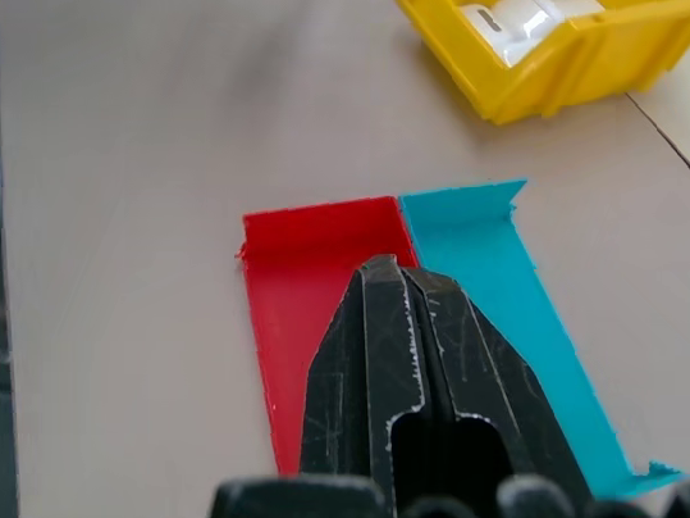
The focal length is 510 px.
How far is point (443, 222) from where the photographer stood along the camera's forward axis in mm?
258

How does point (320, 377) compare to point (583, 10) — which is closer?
point (320, 377)

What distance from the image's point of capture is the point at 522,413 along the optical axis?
0.060 m

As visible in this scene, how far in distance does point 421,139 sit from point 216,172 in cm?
11.9

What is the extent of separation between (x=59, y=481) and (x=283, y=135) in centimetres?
19.2

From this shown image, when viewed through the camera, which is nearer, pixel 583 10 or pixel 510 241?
pixel 510 241

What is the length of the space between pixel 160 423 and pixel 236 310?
55 mm

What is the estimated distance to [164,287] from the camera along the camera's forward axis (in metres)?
0.232

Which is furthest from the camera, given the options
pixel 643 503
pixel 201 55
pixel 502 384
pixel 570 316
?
pixel 201 55

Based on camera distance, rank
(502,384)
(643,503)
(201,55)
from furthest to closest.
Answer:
1. (201,55)
2. (643,503)
3. (502,384)

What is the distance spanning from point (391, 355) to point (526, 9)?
13.47 inches

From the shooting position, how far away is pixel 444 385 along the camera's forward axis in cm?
6.2

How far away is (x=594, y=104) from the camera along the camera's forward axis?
0.332 m

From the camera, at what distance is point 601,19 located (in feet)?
0.852

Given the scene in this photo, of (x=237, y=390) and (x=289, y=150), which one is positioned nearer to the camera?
(x=237, y=390)

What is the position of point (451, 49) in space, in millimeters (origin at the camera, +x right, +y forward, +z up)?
(63, 294, 124)

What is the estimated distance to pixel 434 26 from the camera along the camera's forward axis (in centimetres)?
30.3

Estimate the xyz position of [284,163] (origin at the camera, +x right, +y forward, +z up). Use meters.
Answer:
(-0.032, 0.275, 0.052)

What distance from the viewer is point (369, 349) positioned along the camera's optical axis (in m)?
0.064

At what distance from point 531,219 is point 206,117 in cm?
18.9

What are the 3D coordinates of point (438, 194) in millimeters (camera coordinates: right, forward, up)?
(45, 239, 31)

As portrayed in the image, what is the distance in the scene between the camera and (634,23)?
26.9 cm

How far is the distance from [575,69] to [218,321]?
237mm
